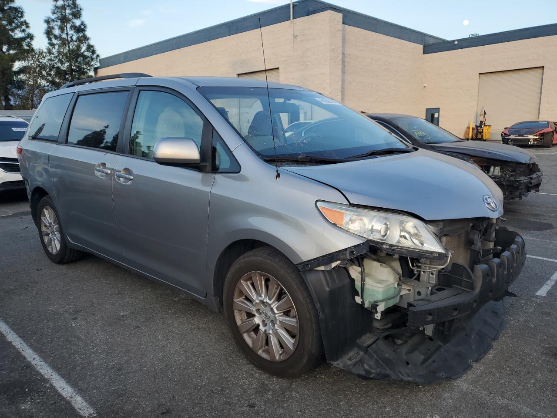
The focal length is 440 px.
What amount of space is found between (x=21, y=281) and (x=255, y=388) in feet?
10.6

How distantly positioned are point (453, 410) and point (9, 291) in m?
4.12

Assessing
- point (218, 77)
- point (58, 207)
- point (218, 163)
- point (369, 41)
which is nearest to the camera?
point (218, 163)

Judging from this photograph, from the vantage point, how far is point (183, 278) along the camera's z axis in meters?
3.30

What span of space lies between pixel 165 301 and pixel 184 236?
1.11m

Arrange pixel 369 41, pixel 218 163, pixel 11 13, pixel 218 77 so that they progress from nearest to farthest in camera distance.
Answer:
1. pixel 218 163
2. pixel 218 77
3. pixel 369 41
4. pixel 11 13

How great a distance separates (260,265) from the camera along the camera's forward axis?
2658 millimetres

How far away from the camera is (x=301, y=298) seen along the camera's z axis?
248cm

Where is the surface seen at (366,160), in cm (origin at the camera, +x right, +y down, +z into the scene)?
(61, -34, 306)

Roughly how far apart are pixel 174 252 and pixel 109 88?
1823mm

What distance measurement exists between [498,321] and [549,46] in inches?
1038

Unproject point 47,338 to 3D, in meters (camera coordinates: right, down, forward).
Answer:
(-1.76, 0.99, 3.38)

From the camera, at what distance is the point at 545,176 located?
11906 millimetres

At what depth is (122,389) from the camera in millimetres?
2715

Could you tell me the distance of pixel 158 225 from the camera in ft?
11.1

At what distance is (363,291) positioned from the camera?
2469 mm

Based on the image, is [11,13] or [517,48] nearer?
[517,48]

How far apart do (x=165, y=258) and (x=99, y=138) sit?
1.45 meters

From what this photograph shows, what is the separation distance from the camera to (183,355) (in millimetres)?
3086

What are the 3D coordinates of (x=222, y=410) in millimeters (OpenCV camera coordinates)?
(-319, 1141, 2508)

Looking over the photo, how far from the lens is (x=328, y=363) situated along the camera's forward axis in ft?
9.71

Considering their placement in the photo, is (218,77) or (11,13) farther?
(11,13)

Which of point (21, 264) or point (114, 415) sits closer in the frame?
point (114, 415)
